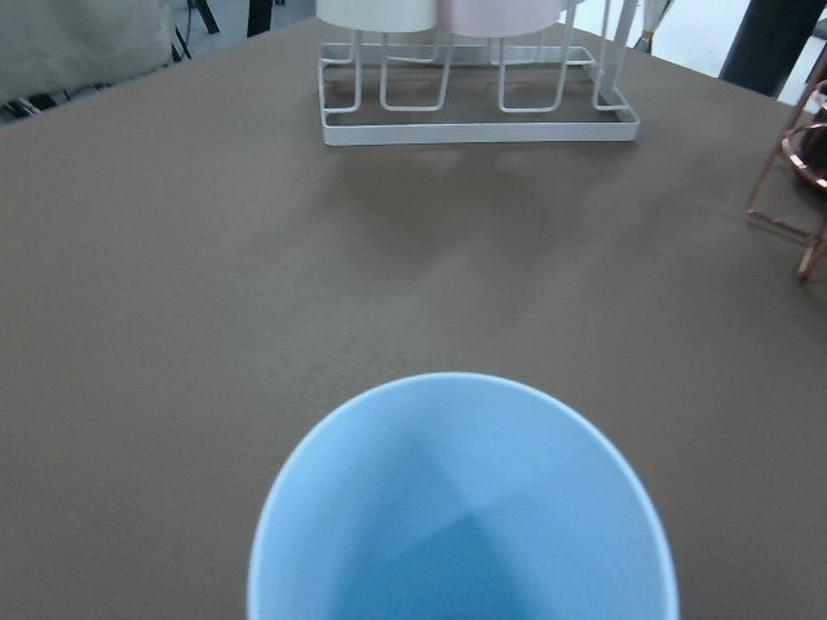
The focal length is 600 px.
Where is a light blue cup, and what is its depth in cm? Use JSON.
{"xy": [452, 496], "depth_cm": 15.7}
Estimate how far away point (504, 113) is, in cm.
45.3
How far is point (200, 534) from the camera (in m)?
0.216
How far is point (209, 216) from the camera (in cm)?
32.7
